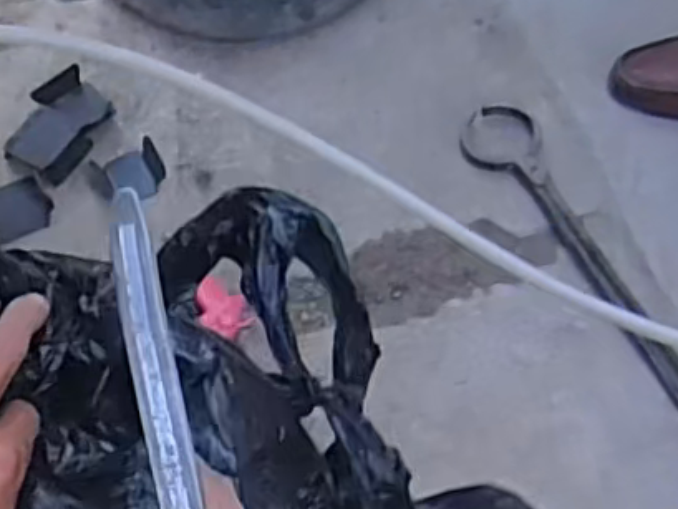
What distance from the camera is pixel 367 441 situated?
563 mm

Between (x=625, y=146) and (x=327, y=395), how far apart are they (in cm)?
63.2

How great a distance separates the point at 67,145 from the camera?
1.04 meters

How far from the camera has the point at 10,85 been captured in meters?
1.12

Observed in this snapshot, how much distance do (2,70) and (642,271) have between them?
77.1 cm

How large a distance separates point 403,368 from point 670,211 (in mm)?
348

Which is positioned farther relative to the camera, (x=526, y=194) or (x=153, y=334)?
(x=526, y=194)

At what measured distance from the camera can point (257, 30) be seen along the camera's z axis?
1.13 m

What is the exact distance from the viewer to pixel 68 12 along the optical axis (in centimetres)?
119.6

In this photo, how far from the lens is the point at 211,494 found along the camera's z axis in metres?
0.39

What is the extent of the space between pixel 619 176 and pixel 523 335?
237 mm

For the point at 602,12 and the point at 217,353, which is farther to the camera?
the point at 602,12

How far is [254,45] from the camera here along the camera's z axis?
1150 mm

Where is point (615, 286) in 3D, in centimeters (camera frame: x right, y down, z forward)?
(28.8, 3.3, 99.8)

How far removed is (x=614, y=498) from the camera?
2.927 feet

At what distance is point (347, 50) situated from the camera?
1150 millimetres

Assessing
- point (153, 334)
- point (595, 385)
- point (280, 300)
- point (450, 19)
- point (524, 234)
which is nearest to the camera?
point (153, 334)

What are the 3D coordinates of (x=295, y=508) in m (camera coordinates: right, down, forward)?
(-0.024, 0.142, 0.535)

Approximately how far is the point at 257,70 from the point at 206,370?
2.259ft

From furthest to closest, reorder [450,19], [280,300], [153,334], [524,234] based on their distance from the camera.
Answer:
1. [450,19]
2. [524,234]
3. [280,300]
4. [153,334]

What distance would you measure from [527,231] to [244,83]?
1.232 ft

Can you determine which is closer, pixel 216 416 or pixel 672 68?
pixel 216 416

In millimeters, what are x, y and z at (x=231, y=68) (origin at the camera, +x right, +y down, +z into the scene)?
(-129, -222, 1137)
